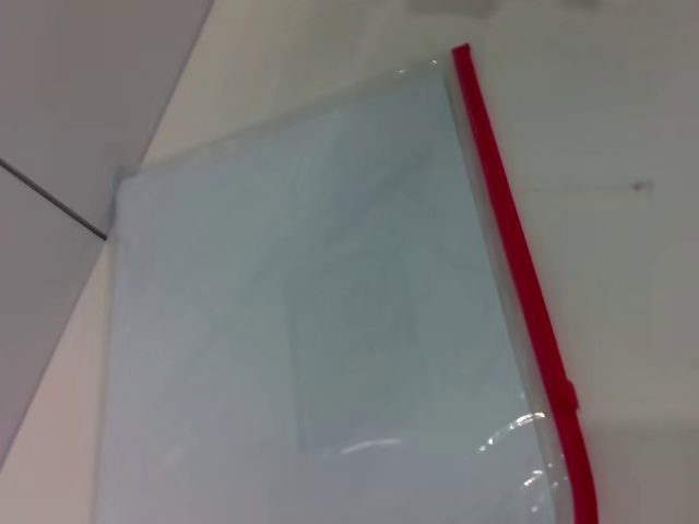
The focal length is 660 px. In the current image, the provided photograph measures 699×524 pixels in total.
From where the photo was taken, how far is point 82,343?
382 mm

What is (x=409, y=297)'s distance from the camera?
0.313m

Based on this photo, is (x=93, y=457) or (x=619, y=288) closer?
(x=619, y=288)

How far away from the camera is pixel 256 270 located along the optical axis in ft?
1.170

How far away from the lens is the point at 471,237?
315 millimetres

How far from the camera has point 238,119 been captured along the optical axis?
1.369 ft

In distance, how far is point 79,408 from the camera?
36.1 centimetres

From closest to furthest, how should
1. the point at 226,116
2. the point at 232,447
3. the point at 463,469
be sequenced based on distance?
1. the point at 463,469
2. the point at 232,447
3. the point at 226,116

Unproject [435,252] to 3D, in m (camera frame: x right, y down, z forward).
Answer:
(0.045, -0.006, 0.319)

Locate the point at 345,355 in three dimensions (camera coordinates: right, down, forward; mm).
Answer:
(2, 43, 313)

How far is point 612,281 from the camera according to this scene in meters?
0.282

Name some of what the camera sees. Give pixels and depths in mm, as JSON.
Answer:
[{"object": "bag", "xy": [305, 328], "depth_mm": 328}, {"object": "zipper", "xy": [524, 273], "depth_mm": 298}]

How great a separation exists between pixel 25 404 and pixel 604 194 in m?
0.324

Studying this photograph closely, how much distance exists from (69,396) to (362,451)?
0.177m

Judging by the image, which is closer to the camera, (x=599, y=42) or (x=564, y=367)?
(x=564, y=367)

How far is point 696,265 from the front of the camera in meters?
0.272

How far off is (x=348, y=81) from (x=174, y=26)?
140mm

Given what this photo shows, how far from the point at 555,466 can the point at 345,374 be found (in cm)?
9.9
